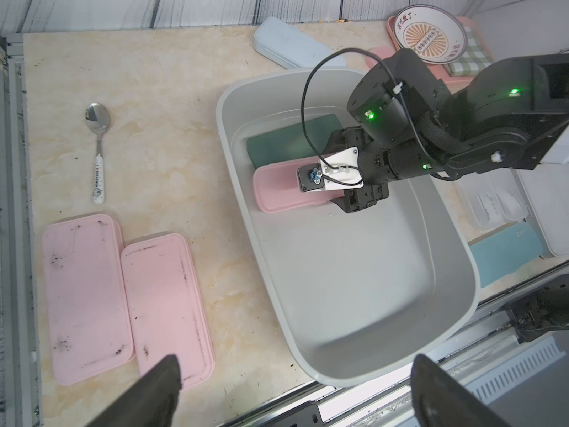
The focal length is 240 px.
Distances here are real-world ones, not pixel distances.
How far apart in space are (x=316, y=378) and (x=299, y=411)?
10.2cm

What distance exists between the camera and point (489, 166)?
0.687 ft

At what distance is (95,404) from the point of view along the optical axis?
0.302m

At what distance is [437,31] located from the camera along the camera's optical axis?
0.637 meters

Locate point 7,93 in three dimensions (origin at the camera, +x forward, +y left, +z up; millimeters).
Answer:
(430, 477, 193)

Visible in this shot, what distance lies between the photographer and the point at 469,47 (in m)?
0.649

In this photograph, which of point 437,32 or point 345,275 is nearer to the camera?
point 345,275

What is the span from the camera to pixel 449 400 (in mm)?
67

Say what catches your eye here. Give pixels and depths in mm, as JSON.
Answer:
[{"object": "dark green case", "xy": [283, 144], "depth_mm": 442}, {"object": "desk", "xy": [159, 111], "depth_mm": 454}, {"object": "storage box", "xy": [345, 289], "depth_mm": 395}]

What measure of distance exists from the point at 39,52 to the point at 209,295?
0.516 meters

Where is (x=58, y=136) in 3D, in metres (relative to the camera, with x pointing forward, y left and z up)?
(0.409, 0.376, 0.119)

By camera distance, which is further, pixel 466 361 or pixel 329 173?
pixel 466 361

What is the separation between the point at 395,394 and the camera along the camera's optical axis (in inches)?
14.14

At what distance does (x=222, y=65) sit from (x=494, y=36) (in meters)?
0.765

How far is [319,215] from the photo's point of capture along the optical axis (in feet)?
1.387

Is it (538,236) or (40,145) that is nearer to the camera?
(40,145)

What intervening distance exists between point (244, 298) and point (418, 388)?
0.319m

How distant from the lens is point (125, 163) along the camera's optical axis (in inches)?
16.21
